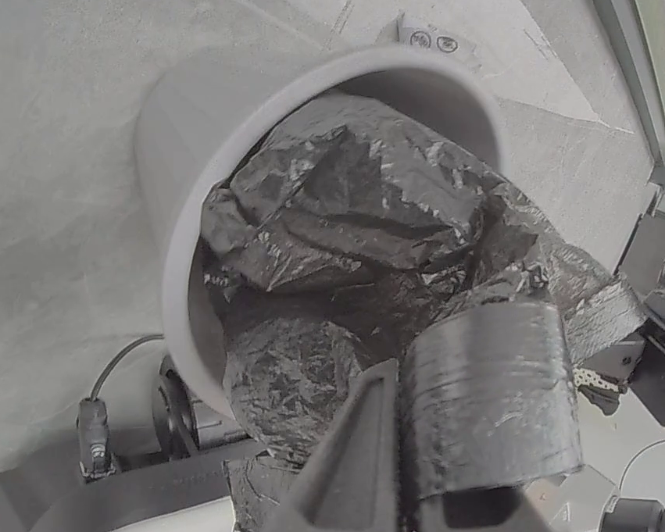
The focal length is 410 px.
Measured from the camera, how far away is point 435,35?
37.9 cm

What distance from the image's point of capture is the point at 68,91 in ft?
0.913

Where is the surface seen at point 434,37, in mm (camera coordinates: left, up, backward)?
(-106, 243, -379)

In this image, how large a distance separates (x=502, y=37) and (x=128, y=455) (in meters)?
0.764

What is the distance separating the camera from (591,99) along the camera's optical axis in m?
0.736

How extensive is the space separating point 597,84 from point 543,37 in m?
0.303

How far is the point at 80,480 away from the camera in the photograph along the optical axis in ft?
1.085

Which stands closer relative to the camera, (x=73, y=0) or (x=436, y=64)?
(x=436, y=64)

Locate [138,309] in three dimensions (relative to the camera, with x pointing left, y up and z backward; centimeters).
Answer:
(20.3, -5.2, -42.4)

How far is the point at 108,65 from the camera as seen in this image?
283mm

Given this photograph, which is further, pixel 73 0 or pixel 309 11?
pixel 309 11

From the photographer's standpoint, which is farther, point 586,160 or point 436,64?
point 586,160

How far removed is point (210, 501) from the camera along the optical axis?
299 mm

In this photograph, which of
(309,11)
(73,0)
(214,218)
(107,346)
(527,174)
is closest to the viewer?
(214,218)

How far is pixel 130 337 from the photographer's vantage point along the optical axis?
1.435 feet

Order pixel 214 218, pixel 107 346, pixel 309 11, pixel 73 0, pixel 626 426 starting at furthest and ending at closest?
pixel 626 426 → pixel 107 346 → pixel 309 11 → pixel 73 0 → pixel 214 218

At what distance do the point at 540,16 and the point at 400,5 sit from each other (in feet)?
1.001

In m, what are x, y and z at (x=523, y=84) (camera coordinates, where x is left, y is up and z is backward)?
(-0.312, 0.289, -0.571)

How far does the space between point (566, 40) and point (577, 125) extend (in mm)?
231

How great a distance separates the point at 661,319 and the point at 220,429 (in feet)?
1.240

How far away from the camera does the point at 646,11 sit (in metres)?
0.589

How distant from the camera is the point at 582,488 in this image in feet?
1.365

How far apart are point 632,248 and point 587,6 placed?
1429 millimetres
